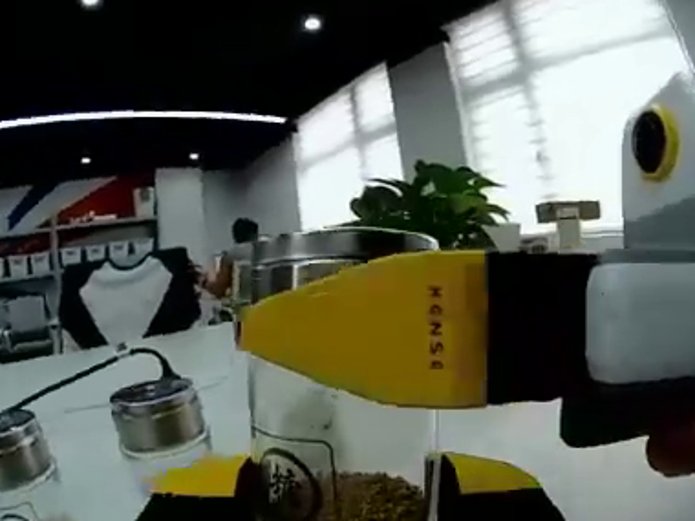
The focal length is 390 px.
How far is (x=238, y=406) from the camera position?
372 mm

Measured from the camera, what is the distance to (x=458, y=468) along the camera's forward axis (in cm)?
8.9

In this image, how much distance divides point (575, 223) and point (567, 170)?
136.1 cm

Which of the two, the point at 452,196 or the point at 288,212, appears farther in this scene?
the point at 288,212

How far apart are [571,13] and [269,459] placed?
273.8 cm

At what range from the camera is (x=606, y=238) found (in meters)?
1.81

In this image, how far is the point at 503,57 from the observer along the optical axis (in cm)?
221.0

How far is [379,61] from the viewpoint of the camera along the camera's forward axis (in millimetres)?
3144

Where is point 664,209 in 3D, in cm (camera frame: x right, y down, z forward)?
(10.7, -2.0, 9.7)

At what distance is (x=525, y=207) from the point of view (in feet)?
7.35

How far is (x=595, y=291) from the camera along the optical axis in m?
0.06

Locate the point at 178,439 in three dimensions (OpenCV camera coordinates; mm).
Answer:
(-74, 76, 143)

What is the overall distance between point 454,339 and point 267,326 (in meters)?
0.04

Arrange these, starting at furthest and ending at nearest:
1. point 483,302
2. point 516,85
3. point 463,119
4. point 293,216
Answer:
1. point 293,216
2. point 463,119
3. point 516,85
4. point 483,302

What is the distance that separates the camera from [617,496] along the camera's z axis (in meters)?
0.13

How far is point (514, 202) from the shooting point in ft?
7.55

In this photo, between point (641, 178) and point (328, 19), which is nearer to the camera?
point (641, 178)

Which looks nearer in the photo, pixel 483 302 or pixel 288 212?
pixel 483 302

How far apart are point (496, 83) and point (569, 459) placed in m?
2.64

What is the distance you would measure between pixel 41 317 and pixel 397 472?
445.7 cm

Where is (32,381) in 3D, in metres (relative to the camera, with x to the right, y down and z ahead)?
(-0.592, 0.209, 0.513)

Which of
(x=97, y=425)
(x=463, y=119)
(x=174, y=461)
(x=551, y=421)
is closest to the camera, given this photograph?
(x=174, y=461)

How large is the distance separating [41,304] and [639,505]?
4.57 m
